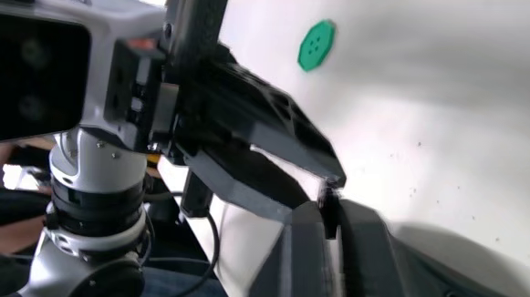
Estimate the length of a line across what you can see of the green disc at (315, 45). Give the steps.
True size: about 4.7 cm
Edge pixels: (303, 69), (330, 20)
Size in pixels = sqrt((330 - 303)^2 + (69 - 20)^2) = 56 px
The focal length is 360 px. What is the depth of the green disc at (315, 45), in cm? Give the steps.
Distance = focal length * true size / size in pixels = 360 * 4.7 / 56 = 30.2 cm
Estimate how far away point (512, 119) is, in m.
0.170
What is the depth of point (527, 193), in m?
0.157
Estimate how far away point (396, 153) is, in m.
0.220
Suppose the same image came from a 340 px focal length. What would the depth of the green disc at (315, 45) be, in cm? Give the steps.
Distance = focal length * true size / size in pixels = 340 * 4.7 / 56 = 28.5 cm
